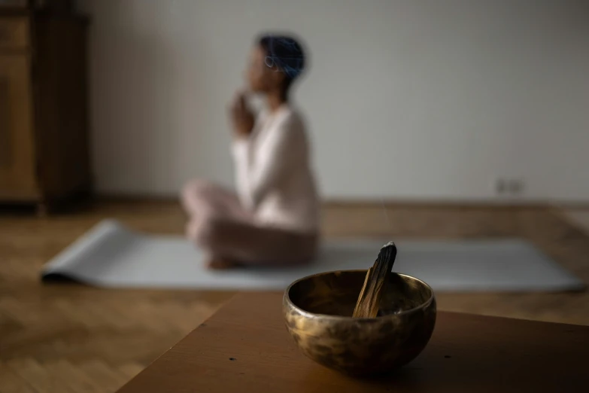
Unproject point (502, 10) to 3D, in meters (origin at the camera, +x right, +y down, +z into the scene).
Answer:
(1.02, -0.91, 3.16)

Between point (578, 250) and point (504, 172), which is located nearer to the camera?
point (578, 250)

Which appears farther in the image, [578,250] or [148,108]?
[148,108]

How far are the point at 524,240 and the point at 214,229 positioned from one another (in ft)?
4.33

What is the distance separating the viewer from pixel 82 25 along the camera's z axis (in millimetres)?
3230

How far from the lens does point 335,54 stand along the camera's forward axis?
327 centimetres

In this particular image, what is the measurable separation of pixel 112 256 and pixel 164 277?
31 centimetres

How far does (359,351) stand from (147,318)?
1.20 metres

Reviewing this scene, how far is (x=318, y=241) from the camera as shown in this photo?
7.36 ft

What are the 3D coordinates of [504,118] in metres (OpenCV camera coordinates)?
(1.06, -0.39, 3.27)

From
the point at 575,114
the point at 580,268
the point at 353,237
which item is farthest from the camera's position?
the point at 575,114

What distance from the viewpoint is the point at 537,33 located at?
125 inches

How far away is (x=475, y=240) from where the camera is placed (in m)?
2.62

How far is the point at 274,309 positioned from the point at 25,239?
1.97 metres

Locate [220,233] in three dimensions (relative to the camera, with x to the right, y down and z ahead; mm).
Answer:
(-232, 117, 2031)

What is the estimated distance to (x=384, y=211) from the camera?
3172 mm

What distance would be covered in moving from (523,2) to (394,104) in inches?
30.8

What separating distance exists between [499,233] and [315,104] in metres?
1.15

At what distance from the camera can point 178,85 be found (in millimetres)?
3336

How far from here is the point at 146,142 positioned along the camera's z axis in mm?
3406

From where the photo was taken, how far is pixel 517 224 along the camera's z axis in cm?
290

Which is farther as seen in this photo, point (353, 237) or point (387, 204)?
point (387, 204)

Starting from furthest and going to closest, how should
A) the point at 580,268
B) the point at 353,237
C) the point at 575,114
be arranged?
the point at 575,114, the point at 353,237, the point at 580,268
